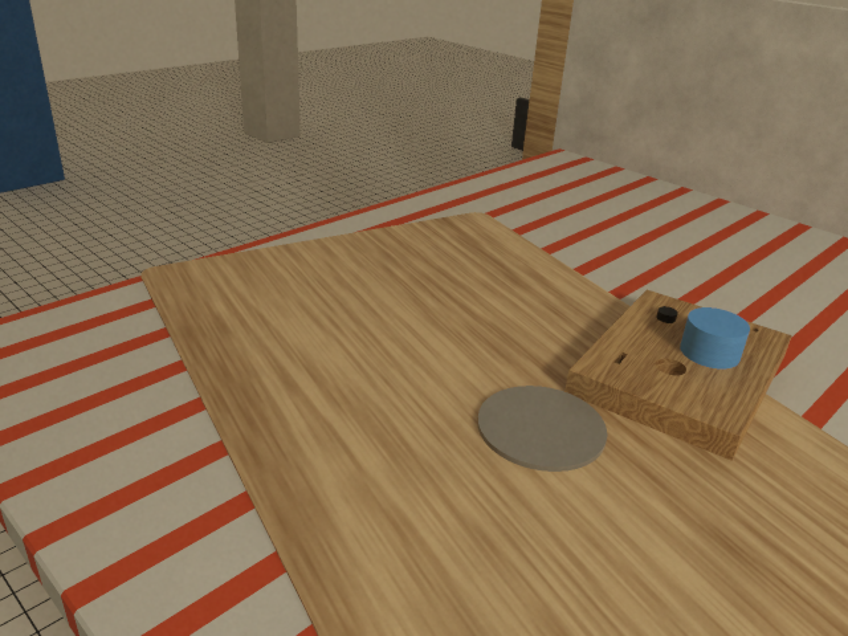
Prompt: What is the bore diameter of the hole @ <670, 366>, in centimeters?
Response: 2.2

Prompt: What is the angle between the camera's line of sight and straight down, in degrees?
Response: 60

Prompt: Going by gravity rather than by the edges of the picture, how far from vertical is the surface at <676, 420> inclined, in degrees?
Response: 1

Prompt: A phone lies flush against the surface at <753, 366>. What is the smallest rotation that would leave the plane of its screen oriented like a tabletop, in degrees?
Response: 0

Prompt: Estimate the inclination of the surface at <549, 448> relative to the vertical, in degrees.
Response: 90

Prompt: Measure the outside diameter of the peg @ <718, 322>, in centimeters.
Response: 4.4

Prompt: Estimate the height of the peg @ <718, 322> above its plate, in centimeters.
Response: 2.7

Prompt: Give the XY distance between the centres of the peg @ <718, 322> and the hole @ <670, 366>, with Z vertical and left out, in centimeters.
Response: 4.2

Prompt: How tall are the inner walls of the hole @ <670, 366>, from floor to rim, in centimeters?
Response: 1.0

